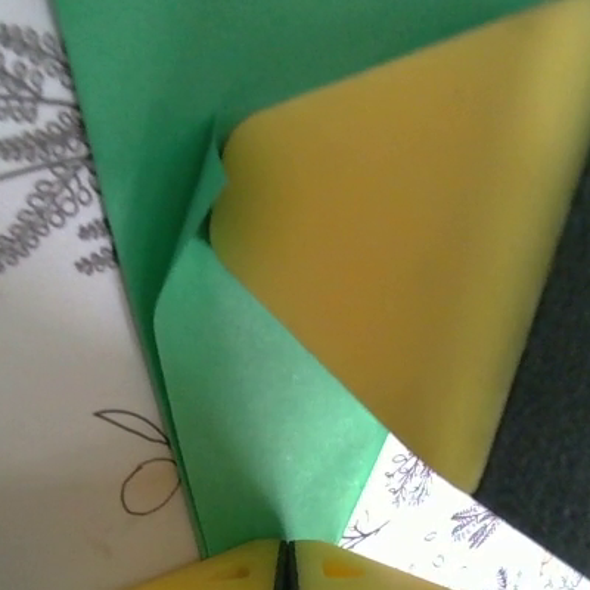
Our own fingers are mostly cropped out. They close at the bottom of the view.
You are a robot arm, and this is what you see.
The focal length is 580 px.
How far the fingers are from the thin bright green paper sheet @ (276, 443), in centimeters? ~2.4 cm
